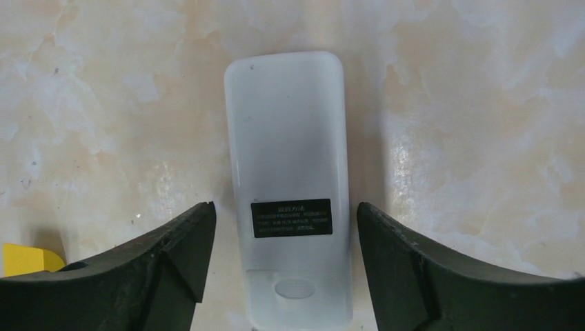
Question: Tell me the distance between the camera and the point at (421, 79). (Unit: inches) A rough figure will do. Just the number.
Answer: 6

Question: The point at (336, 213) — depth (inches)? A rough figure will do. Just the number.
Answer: 5

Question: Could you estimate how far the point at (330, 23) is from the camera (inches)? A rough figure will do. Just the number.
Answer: 6

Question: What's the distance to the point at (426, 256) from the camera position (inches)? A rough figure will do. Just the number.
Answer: 3

